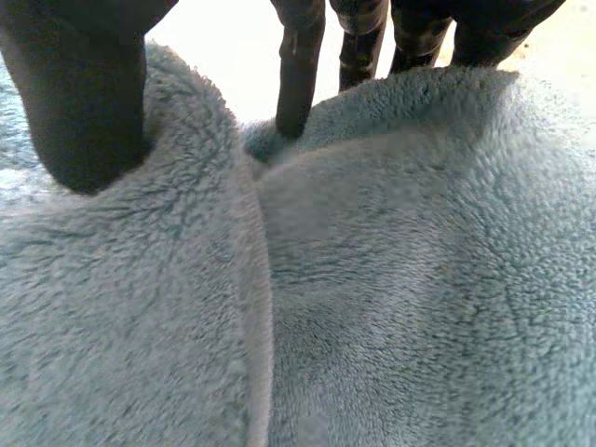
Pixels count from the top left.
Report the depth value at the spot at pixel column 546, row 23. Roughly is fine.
About 48 cm.

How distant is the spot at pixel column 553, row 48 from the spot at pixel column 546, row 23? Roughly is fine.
About 3 cm.

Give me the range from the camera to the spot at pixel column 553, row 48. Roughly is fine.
About 49 cm.

